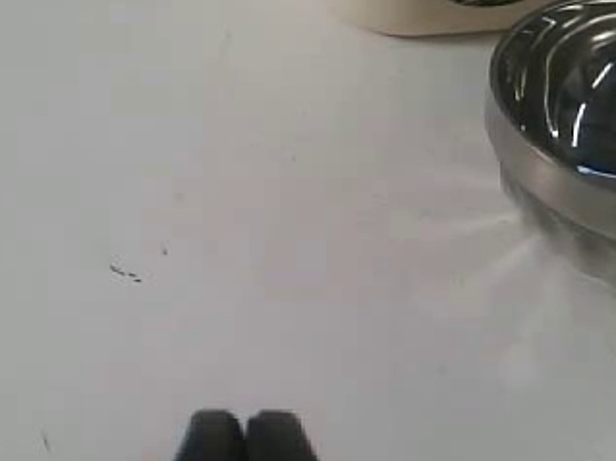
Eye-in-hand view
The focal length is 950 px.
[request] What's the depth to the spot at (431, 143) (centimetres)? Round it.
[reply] ~35 cm.
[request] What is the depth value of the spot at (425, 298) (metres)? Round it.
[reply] ~0.29 m.
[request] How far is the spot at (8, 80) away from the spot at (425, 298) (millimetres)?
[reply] ~197 mm.
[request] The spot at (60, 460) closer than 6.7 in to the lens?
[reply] No.
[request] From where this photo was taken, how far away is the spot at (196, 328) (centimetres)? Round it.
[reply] ~28 cm.
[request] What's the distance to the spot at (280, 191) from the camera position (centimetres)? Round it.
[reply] ~33 cm.
